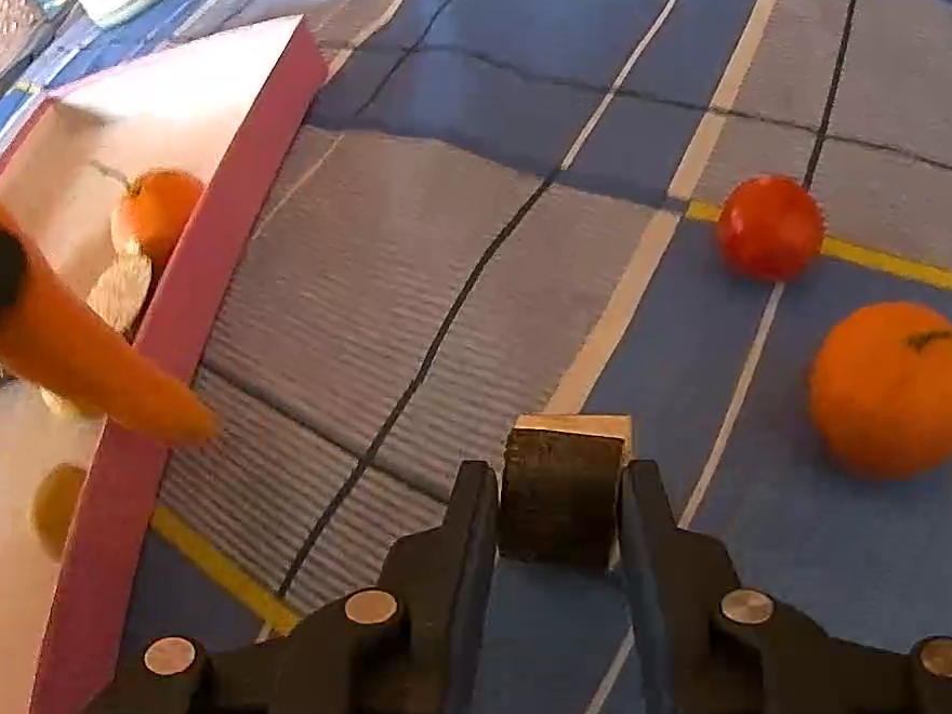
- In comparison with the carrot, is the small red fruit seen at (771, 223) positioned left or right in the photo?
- right
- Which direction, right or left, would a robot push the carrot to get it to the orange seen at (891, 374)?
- right
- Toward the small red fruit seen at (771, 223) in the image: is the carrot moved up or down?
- up
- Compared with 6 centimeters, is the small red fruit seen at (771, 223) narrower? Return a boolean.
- true
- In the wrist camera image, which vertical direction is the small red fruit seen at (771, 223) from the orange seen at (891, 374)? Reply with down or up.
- up
